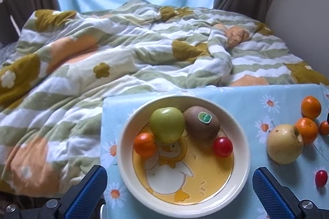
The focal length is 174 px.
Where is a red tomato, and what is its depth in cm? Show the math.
Position in the image: (222, 147)
Edges: (221, 136), (224, 157)
Span in pixels = √((224 - 221)² + (157 - 136)²) = 21 px
Physical span ≈ 3.4 cm
Distance from the camera = focal length · physical span / span in pixels = 174 · 3.4 / 21 = 28.2 cm
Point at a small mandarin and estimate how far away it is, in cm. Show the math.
Position in the image: (144, 145)
Edges: (141, 132), (148, 157)
Span in pixels = √((148 - 141)² + (157 - 132)²) = 26 px
Physical span ≈ 3.8 cm
Distance from the camera = focal length · physical span / span in pixels = 174 · 3.8 / 26 = 25.4 cm
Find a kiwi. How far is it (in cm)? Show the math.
Position in the image: (201, 123)
Edges: (199, 106), (205, 140)
Span in pixels = √((205 - 199)² + (140 - 106)²) = 35 px
Physical span ≈ 5.6 cm
Distance from the camera = focal length · physical span / span in pixels = 174 · 5.6 / 35 = 27.8 cm
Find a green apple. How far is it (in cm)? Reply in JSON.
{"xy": [167, 124], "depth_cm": 24.8}
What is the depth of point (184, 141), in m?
0.284
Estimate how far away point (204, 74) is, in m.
0.576
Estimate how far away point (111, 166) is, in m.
0.252
